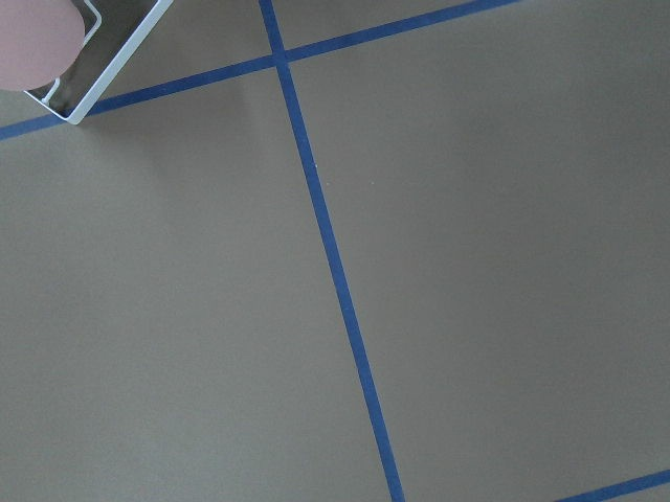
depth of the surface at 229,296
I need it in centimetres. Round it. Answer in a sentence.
The z-distance from the camera to the surface at 229,296 is 39 cm.
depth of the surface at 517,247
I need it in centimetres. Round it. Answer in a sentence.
The z-distance from the camera to the surface at 517,247 is 39 cm.
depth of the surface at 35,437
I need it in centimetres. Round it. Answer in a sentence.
The z-distance from the camera to the surface at 35,437 is 38 cm.
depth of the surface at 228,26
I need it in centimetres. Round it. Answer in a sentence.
The z-distance from the camera to the surface at 228,26 is 39 cm.
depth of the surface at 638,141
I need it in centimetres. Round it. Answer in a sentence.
The z-distance from the camera to the surface at 638,141 is 39 cm.
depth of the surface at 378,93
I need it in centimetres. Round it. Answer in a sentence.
The z-distance from the camera to the surface at 378,93 is 39 cm.
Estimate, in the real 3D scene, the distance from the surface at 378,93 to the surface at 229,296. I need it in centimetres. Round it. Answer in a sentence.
The direct distance between the surface at 378,93 and the surface at 229,296 works out to 20 cm.
